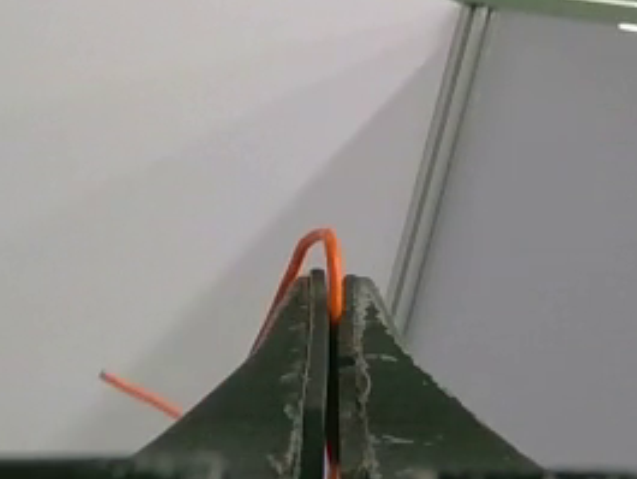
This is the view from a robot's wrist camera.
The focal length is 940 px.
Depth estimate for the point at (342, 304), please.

Roughly 130 millimetres.

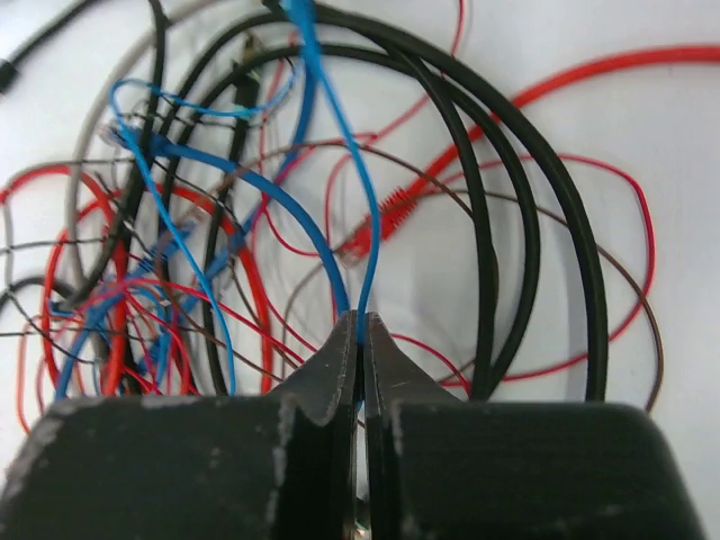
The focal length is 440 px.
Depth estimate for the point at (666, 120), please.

Roughly 161 millimetres.

